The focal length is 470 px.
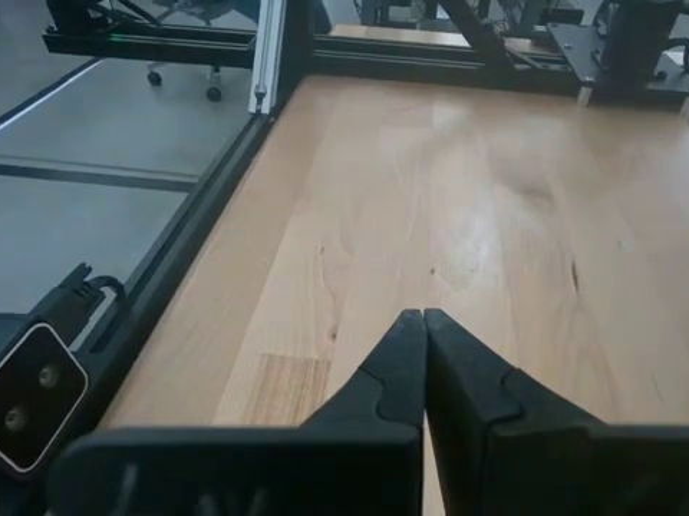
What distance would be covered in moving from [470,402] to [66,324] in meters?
0.190

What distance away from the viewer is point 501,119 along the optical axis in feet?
1.413

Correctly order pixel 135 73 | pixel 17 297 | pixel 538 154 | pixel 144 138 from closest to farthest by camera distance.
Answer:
pixel 538 154, pixel 17 297, pixel 144 138, pixel 135 73

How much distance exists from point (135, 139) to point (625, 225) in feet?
6.611

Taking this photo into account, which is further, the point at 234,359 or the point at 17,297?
the point at 17,297

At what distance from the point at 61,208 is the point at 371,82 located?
1475 mm

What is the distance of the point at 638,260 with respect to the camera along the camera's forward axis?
0.284m

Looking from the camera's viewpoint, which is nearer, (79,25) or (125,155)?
(79,25)

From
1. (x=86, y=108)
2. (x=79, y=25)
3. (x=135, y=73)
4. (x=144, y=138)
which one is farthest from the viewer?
(x=135, y=73)

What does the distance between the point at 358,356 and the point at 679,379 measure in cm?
16.1

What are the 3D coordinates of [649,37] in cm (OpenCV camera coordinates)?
(30.3, -21.9, 43.5)

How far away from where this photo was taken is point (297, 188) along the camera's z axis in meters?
0.345

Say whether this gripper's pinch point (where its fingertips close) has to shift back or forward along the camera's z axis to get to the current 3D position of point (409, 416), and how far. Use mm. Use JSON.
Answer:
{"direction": "back", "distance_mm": 48}

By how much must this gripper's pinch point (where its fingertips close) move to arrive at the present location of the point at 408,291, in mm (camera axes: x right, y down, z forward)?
(18, 1, 158)

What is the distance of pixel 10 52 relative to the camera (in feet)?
8.835

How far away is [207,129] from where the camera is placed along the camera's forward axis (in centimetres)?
203.2

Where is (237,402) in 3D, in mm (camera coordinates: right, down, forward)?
(-48, 66, 216)

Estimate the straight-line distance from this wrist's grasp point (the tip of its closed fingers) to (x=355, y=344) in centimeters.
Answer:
13.4

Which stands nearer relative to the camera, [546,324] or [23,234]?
[546,324]

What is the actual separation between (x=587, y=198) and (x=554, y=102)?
17.2 cm

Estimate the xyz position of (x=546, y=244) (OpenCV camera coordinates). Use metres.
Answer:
(0.132, -0.009, 0.296)

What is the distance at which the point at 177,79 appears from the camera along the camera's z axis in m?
2.436

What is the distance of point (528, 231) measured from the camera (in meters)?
0.306

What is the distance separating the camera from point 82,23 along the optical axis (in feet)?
1.697

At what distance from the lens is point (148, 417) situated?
0.211 metres

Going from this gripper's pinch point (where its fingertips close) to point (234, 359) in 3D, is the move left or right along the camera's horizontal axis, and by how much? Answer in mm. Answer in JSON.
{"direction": "left", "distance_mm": 72}

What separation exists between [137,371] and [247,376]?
53mm
